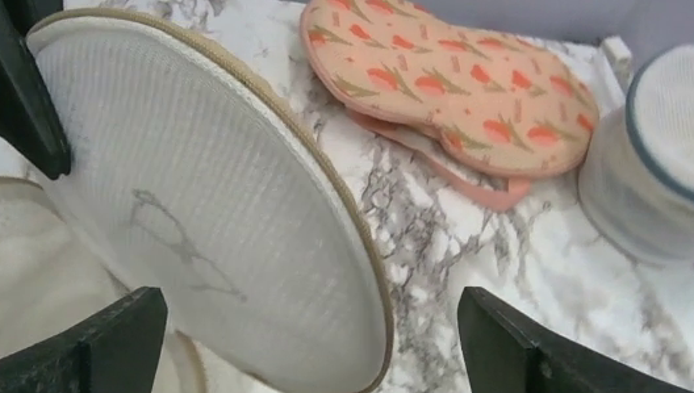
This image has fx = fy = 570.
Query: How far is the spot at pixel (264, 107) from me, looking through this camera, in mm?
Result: 144 millimetres
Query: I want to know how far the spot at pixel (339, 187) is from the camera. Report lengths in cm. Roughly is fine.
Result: 15 centimetres
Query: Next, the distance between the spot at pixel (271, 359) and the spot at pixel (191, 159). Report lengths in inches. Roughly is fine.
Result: 3 inches
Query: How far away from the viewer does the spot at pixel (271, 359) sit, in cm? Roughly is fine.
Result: 21 centimetres
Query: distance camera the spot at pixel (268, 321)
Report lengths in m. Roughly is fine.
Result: 0.19 metres
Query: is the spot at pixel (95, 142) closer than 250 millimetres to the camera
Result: yes
